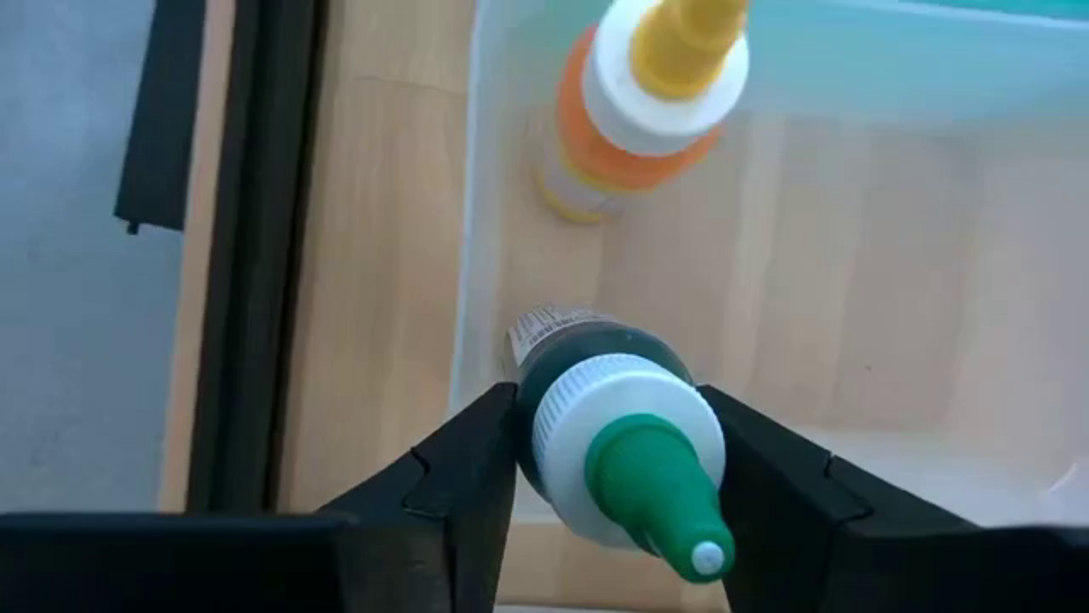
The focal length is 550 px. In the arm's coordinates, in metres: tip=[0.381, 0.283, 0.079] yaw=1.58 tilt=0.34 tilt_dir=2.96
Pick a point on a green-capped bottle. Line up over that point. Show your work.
Green-capped bottle: at (620, 438)
Spot straight below the gripper: (600, 408)
Offset right in the image ≈ -0.003 m
Offset up in the image ≈ 0.003 m
Image right, in the arm's axes = (cos(yaw), sin(yaw)) = (cos(1.58), sin(1.58)) = (-0.009, 1.000)
Image up, in the arm's axes = (-sin(yaw), cos(yaw)) = (-1.000, -0.009)
Move = offset right × image right + offset up × image up = -0.003 × (-0.009, 1.000) + 0.003 × (-1.000, -0.009) = (-0.003, -0.003) m
Goal = tip + move = (0.381, 0.283) + (-0.003, -0.003) = (0.378, 0.280) m
Length of the move = √((-0.003)² + (-0.003)²) = 0.004 m
Lined up before moving (within 0.02 m)? 0.004 < 0.02, so yes
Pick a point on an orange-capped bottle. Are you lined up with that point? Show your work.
Orange-capped bottle: at (647, 94)
Spot straight below the gripper: (600, 408)
Offset right in the image ≈ 0.005 m
Offset up in the image ≈ 0.055 m
Image right, in the arm's axes = (cos(yaw), sin(yaw)) = (cos(1.58), sin(1.58)) = (-0.009, 1.000)
Image up, in the arm's axes = (-sin(yaw), cos(yaw)) = (-1.000, -0.009)
Move = offset right × image right + offset up × image up = 0.005 × (-0.009, 1.000) + 0.055 × (-1.000, -0.009) = (-0.055, 0.005) m
Goal = tip + move = (0.381, 0.283) + (-0.055, 0.005) = (0.326, 0.288) m
Length of the move = √((-0.055)² + 0.005²) = 0.055 m
Lined up (within 0.02 m)? 0.055 ≥ 0.02, so no
